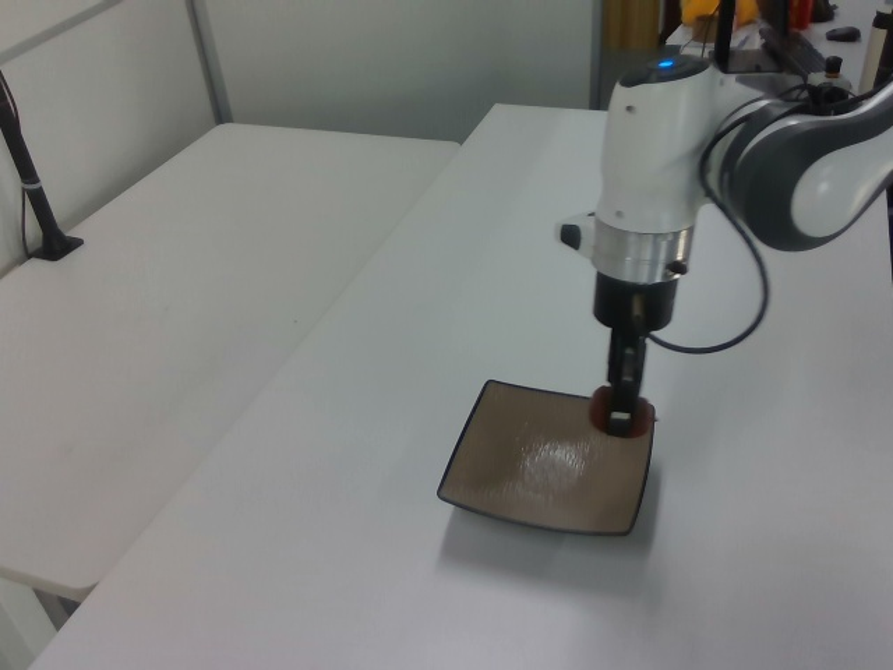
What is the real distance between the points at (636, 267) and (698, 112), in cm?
13.8
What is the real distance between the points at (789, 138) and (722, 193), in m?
0.079
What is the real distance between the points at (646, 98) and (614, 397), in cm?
27.3
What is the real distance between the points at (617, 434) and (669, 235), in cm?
22.8
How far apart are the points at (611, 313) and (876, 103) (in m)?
0.269
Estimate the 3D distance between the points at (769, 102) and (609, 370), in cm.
27.7
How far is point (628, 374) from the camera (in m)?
0.774
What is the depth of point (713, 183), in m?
0.721
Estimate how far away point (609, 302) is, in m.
0.777
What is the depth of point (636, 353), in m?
0.784
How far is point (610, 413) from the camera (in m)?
0.846
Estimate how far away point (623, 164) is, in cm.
70.6
